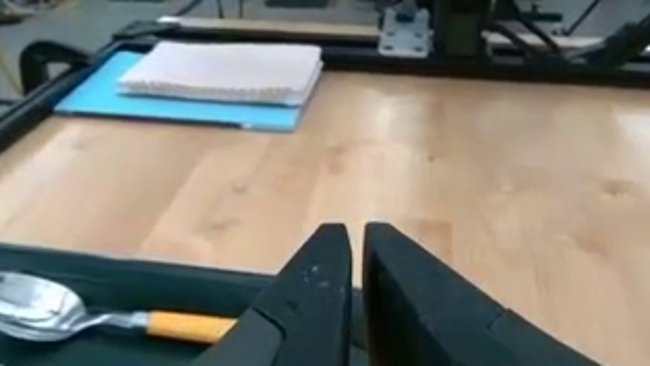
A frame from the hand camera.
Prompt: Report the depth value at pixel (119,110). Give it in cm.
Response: 59.3 cm

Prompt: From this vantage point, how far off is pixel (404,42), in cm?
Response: 72.4 cm

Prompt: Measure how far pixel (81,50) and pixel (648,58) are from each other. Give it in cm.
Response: 58.3 cm

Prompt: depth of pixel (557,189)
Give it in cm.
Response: 49.5 cm

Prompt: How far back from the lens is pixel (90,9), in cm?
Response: 422.0 cm

